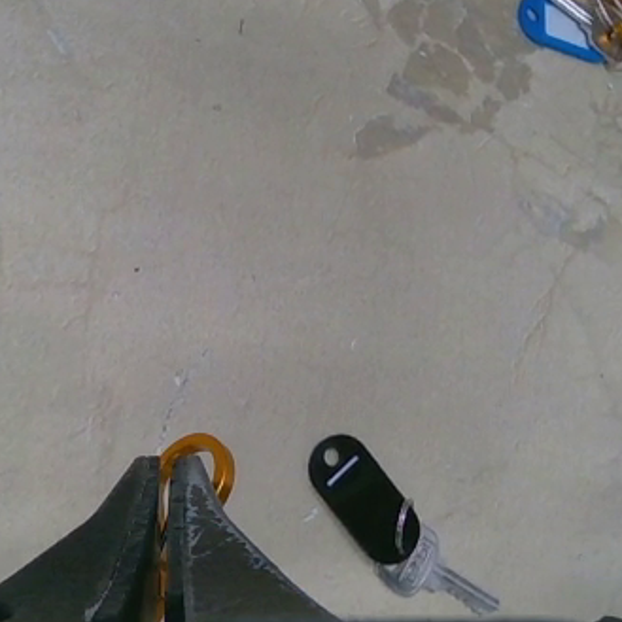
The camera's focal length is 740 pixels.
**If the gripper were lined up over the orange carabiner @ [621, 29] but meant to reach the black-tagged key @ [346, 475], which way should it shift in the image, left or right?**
left

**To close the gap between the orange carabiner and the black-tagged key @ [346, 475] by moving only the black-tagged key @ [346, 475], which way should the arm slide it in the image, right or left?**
right

